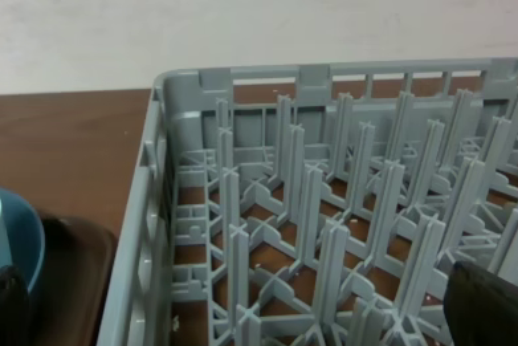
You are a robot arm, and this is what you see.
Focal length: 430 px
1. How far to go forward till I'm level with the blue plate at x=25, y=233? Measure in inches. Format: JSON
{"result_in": 6.8}
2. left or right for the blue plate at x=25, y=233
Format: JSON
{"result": "left"}
